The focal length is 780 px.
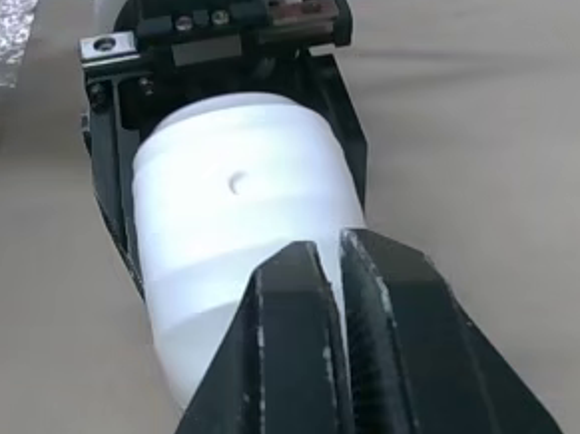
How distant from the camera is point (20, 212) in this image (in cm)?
29.1

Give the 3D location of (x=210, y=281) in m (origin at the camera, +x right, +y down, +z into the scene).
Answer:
(-0.013, 0.010, 0.129)

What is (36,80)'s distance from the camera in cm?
34.3

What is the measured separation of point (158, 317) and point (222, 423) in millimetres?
71

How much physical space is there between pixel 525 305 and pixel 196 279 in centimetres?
14.4

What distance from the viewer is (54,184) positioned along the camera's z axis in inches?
11.78

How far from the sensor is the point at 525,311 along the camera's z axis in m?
0.242

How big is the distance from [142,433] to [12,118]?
16.3 centimetres

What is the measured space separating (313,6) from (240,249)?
0.344ft

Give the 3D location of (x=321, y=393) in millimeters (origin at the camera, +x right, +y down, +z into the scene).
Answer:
(3, 15, 67)

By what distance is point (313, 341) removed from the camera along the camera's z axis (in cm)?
7.2

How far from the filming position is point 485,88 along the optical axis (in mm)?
312

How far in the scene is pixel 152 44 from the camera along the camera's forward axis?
20.2 cm

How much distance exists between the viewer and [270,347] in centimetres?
7.1

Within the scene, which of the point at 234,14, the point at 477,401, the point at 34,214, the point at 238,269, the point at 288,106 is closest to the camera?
the point at 477,401

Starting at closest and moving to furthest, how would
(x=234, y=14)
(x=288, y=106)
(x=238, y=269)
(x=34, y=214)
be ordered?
(x=238, y=269) < (x=288, y=106) < (x=234, y=14) < (x=34, y=214)

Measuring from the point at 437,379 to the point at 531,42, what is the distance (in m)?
0.288

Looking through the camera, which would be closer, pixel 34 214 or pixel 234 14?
pixel 234 14

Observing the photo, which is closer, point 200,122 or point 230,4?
point 200,122

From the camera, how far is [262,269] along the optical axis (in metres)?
0.083

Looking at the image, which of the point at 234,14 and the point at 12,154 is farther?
the point at 12,154

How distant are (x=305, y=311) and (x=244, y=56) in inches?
5.69

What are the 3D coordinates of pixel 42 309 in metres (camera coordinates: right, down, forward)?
(-0.082, 0.030, 0.259)
